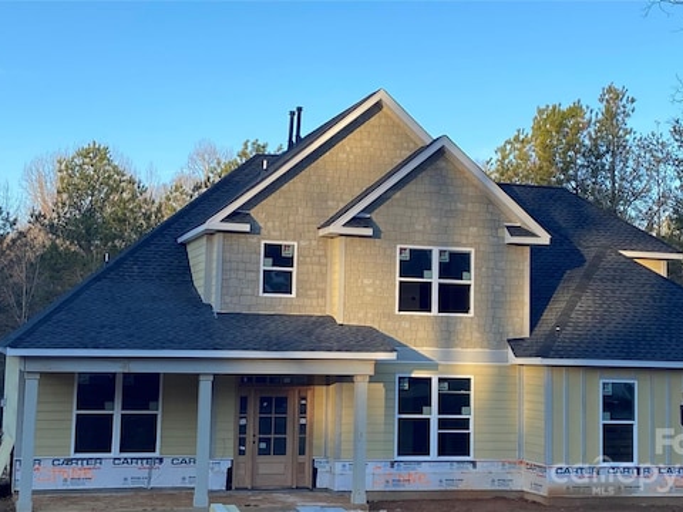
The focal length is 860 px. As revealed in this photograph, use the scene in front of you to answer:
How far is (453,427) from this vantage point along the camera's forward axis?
1649 cm

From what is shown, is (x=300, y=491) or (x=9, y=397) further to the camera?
(x=9, y=397)

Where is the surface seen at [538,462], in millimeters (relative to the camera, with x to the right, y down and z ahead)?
(3646, 3831, 15953)

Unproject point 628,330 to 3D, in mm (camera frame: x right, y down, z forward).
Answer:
(5530, 1441, 16620)

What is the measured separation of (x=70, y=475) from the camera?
15399 millimetres

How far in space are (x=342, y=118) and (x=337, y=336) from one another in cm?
469

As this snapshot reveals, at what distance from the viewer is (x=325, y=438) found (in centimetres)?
1653

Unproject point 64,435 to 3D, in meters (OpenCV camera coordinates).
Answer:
(-4.95, 3.22, 15.47)

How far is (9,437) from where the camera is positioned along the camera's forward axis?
57.6 feet

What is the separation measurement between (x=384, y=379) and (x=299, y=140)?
7.70 m

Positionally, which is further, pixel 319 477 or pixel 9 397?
pixel 9 397

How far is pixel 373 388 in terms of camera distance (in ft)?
52.9

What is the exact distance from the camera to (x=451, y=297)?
661 inches

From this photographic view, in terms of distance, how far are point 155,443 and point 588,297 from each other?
29.4 ft

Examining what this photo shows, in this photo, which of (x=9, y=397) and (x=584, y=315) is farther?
(x=9, y=397)

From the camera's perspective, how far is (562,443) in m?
15.7

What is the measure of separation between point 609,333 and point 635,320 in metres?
0.89

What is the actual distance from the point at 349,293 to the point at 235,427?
3291 mm

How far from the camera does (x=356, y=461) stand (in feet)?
49.6

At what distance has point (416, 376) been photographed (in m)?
16.4

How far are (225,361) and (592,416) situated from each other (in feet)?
22.3
